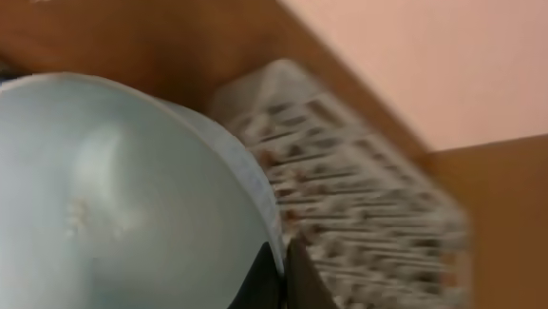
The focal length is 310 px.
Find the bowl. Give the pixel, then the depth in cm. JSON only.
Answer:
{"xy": [114, 193], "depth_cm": 12.9}

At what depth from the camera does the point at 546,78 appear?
481mm

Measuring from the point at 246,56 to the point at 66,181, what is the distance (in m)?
0.335

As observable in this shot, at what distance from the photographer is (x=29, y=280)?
117 millimetres

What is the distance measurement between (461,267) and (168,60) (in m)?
0.643

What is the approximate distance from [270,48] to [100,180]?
1.231 ft

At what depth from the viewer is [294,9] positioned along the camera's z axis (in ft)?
1.520

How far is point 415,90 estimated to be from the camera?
0.564 m

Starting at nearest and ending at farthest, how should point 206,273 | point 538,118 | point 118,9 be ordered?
point 206,273 < point 118,9 < point 538,118

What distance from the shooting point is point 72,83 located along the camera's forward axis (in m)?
0.102

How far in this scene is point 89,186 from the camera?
0.413 feet

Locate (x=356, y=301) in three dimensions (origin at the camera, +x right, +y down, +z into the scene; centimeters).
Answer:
(12.4, 22.0, 46.0)

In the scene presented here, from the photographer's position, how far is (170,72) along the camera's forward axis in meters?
0.339

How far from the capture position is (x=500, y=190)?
2.013ft

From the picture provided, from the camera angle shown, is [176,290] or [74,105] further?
[176,290]

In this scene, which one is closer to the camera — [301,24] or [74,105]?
[74,105]

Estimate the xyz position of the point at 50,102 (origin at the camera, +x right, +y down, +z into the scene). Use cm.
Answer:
(-7.7, -1.8, 10.5)

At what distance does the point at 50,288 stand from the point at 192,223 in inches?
2.35
